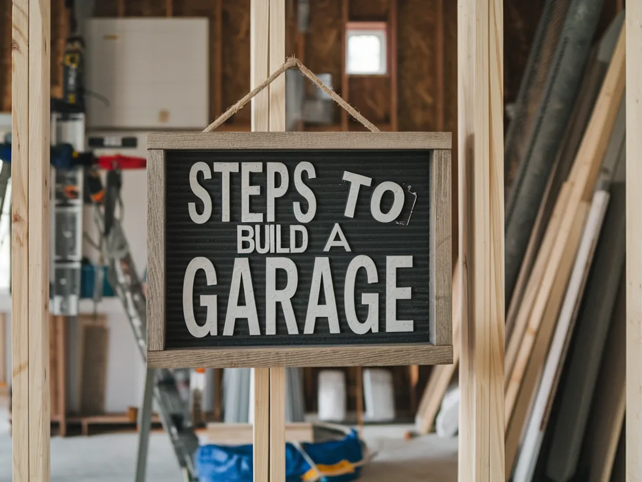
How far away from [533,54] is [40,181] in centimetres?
353

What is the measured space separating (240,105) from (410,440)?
11.1ft

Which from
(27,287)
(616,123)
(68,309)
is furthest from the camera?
(68,309)

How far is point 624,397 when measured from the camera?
252 centimetres

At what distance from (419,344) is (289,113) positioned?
10.9 feet

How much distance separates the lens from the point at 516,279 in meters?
3.14

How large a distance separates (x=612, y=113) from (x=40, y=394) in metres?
2.48

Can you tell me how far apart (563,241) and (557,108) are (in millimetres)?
731

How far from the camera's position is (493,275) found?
3.35ft

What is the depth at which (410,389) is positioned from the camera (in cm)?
454

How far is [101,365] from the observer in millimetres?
4185

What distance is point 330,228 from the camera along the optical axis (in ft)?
3.23

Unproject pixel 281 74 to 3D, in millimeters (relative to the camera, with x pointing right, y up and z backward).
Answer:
(-66, 275, -981)

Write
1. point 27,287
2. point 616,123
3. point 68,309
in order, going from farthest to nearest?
point 68,309 > point 616,123 > point 27,287

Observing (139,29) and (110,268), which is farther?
(139,29)

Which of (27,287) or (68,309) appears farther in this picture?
(68,309)

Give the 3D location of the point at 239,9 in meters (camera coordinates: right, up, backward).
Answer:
(-0.62, 1.75, -4.45)

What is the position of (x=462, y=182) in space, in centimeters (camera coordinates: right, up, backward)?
(25, 10, -106)

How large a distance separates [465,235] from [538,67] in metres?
2.95

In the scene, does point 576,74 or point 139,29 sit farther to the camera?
point 139,29

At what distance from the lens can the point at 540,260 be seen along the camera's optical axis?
283 centimetres

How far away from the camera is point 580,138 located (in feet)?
10.0

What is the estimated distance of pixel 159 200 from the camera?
36.6 inches
